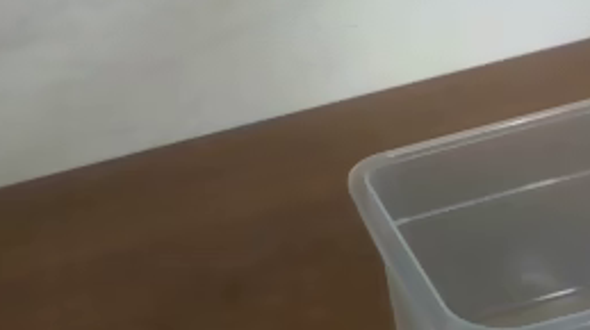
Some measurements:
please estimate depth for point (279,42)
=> Approximately 615mm.
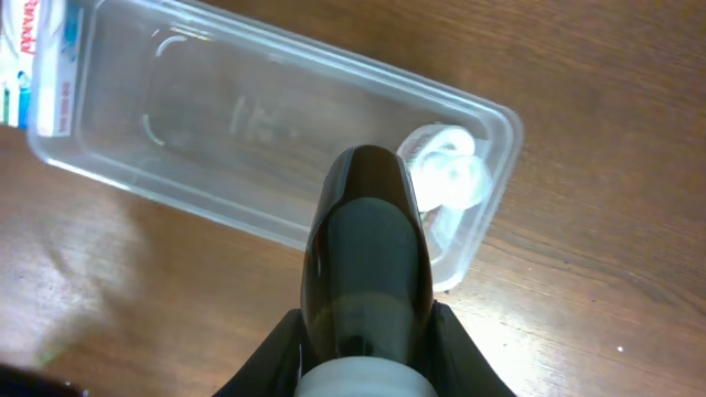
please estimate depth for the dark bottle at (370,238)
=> Approximately 92mm.
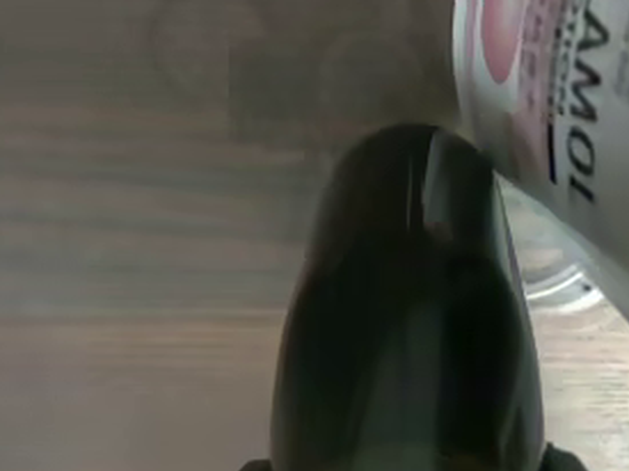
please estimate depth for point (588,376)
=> Approximately 183mm.
